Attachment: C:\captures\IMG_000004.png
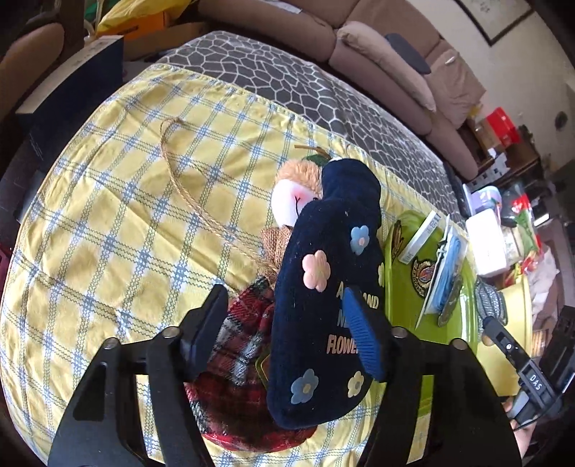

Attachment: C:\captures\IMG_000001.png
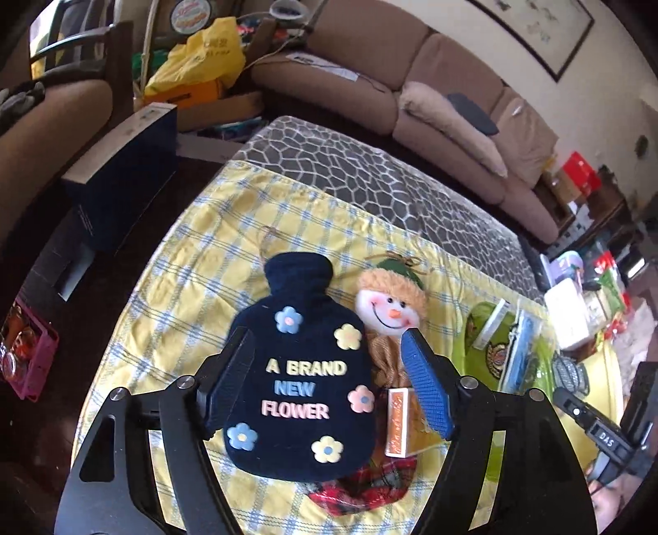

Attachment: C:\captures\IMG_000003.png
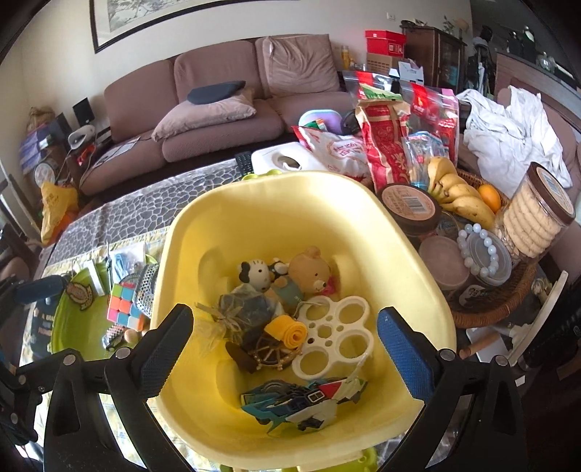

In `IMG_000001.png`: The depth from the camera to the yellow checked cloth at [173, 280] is 8 inches.
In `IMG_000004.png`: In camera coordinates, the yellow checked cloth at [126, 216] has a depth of 5 inches.
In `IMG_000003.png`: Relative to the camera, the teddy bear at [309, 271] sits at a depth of 10 inches.
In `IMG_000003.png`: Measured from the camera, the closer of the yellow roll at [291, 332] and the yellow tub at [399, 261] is the yellow tub.
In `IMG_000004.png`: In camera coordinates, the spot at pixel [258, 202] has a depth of 8 inches.
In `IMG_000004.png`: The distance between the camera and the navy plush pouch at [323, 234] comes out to 5 inches.
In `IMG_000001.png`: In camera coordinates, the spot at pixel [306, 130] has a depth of 17 inches.
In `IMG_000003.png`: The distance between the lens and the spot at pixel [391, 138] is 13 inches.
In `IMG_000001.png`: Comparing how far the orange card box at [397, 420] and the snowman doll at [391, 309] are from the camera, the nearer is the orange card box.
